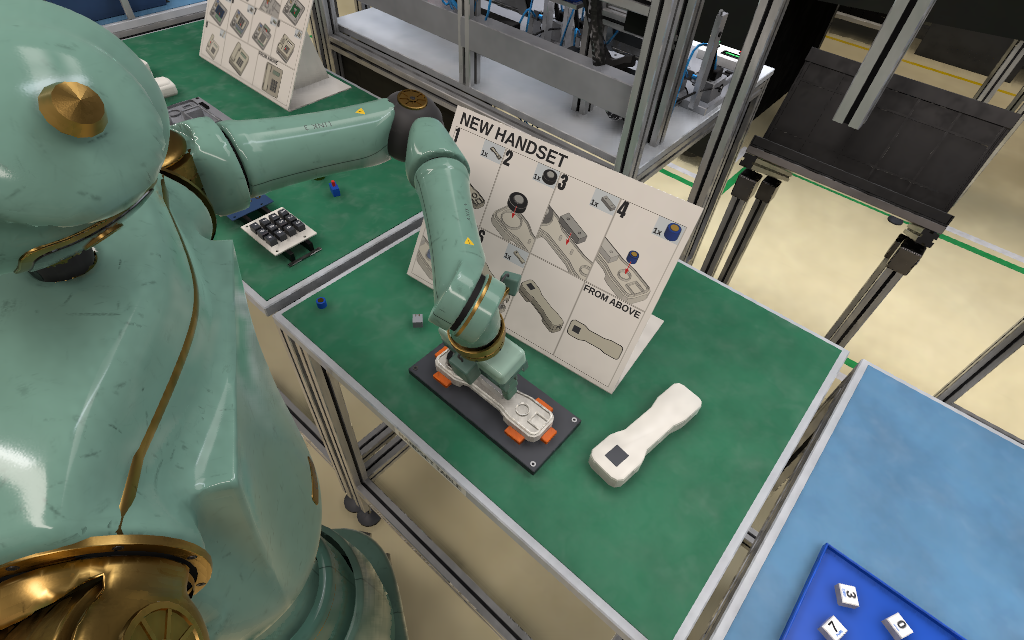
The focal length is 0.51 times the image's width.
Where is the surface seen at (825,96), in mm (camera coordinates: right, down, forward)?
(678, -483, 1171)

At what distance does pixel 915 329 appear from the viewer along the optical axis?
2.20m

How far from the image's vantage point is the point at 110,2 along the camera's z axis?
162.3 cm

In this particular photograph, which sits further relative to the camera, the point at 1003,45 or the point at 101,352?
the point at 1003,45

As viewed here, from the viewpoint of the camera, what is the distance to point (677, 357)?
0.89 m

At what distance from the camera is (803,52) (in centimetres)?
309.6

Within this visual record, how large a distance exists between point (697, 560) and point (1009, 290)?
2646 millimetres

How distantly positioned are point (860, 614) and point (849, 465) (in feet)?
0.68

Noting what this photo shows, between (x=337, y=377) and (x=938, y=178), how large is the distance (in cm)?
121.4

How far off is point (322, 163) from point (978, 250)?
3.11m

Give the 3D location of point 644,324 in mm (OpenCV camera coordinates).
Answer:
(192, 7, 784)

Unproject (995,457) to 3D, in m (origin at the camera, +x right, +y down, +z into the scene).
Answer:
(0.712, 0.203, 0.798)

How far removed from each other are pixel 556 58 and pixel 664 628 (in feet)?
3.48

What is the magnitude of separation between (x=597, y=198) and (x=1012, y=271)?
2.75 metres

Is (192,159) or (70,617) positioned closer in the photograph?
(70,617)

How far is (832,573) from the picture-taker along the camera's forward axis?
0.67m

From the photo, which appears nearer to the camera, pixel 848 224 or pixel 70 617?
pixel 70 617

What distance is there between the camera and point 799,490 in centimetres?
74.7

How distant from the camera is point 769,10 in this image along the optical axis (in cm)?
95.9

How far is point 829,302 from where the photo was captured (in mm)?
2274

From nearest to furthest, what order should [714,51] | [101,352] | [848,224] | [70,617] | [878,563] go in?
[70,617], [101,352], [878,563], [714,51], [848,224]

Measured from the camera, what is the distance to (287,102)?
132.9cm

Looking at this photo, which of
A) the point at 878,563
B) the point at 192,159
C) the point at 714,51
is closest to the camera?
the point at 192,159
